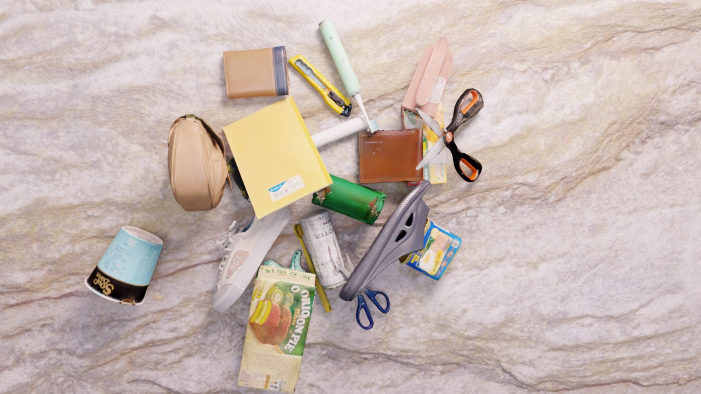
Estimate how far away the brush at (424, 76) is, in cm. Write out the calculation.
Opposite edges: (444, 36), (419, 108)
Actual span across the line of sight ≈ 13.7 cm
Span in the image = √((444 - 419)² + (108 - 36)²) = 76 px
Focal length ≈ 500 px
Distance from the camera = focal length × actual span / span in the image = 500 × 13.7 / 76 = 90.1 cm
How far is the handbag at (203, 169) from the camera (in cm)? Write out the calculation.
Opposite edges: (188, 114), (205, 210)
Actual span across the line of sight ≈ 16.7 cm
Span in the image = √((205 - 188)² + (210 - 114)²) = 97 px
Distance from the camera = focal length × actual span / span in the image = 500 × 16.7 / 97 = 86.1 cm
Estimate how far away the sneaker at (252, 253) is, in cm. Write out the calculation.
Opposite edges: (284, 207), (219, 311)
Actual span across the line of sight ≈ 22.9 cm
Span in the image = √((284 - 219)² + (311 - 207)²) = 123 px
Distance from the camera = focal length × actual span / span in the image = 500 × 22.9 / 123 = 93.1 cm
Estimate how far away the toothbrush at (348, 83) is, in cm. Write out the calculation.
Opposite edges: (324, 21), (372, 132)
Actual span across the line of sight ≈ 22.4 cm
Span in the image = √((372 - 324)² + (132 - 21)²) = 121 px
Distance from the camera = focal length × actual span / span in the image = 500 × 22.4 / 121 = 92.6 cm
